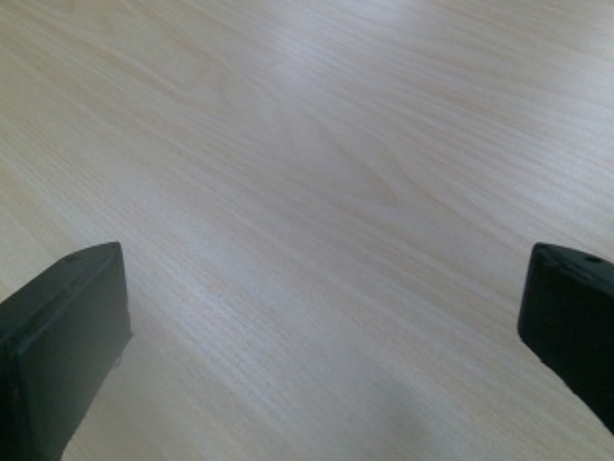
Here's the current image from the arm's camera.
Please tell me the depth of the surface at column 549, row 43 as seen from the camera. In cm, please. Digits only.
26.3
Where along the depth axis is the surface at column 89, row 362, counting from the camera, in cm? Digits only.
7.5
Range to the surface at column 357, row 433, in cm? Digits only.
13.3
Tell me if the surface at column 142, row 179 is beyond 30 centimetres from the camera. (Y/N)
N
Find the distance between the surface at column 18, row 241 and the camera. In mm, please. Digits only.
162
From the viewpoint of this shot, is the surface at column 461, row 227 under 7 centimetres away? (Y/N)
N
